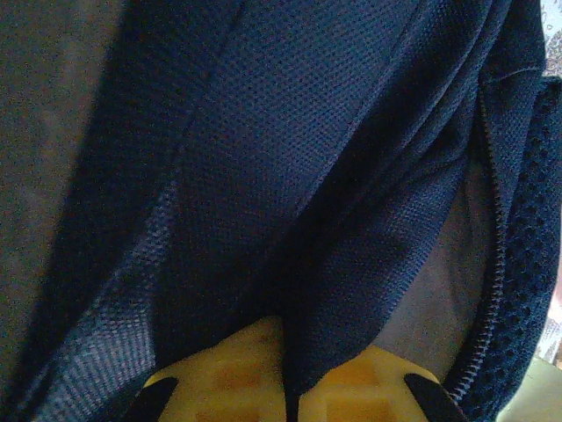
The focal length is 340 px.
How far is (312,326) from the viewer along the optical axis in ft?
0.226

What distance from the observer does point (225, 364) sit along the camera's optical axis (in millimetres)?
70

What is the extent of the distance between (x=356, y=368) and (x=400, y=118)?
63 mm

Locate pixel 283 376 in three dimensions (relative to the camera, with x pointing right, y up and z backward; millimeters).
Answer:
(0, -31, -64)

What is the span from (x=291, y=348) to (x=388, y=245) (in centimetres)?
3.1

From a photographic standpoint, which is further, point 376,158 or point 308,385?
point 376,158

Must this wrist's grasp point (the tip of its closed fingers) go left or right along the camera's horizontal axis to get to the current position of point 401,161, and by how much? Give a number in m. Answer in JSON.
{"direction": "right", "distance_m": 0.029}

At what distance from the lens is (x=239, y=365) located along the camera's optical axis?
2.74 inches

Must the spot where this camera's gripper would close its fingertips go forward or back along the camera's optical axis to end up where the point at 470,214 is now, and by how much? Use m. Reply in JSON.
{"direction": "forward", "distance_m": 0.025}

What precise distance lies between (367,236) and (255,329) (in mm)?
35

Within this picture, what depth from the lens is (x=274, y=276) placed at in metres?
0.090

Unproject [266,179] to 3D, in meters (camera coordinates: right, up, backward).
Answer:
(-0.004, 0.007, -0.077)

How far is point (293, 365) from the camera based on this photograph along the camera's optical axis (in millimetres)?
67

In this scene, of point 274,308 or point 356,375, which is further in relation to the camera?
point 274,308

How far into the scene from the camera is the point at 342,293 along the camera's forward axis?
73 mm

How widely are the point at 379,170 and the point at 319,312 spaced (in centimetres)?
4.0

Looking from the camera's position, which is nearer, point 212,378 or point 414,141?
point 212,378

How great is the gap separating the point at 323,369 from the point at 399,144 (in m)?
0.058

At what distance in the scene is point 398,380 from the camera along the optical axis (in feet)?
0.203

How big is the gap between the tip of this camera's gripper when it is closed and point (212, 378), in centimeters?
3.3

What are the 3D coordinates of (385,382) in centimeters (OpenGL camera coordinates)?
(1.8, -3.1, -6.1)

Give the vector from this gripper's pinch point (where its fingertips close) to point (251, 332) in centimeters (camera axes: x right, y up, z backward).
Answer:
(-1.0, 0.5, 1.2)

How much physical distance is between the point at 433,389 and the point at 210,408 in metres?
0.039

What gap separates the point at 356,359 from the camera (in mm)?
70

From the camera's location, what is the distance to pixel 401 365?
0.066 m
